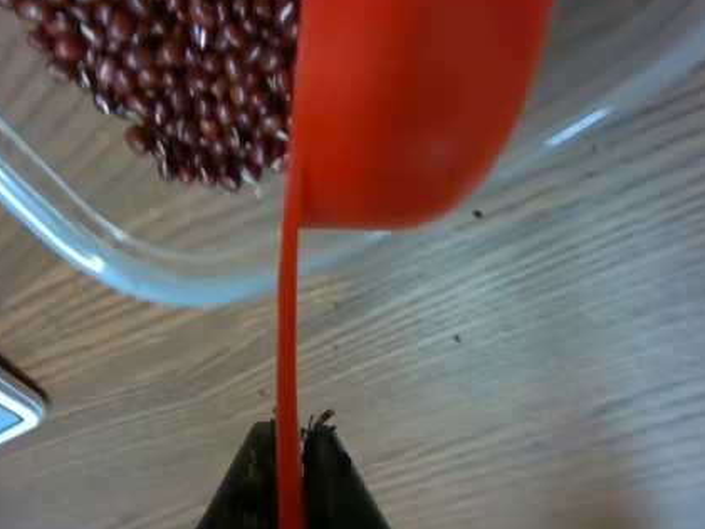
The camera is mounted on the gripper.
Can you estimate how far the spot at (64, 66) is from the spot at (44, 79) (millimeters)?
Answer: 62 millimeters
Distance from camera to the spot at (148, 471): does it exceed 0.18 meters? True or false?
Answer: True
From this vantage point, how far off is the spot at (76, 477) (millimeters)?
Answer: 339 millimeters
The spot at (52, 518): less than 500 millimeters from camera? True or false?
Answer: True
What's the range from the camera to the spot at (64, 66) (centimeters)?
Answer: 13.1 centimeters
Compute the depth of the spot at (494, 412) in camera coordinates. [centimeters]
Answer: 24.4 centimeters
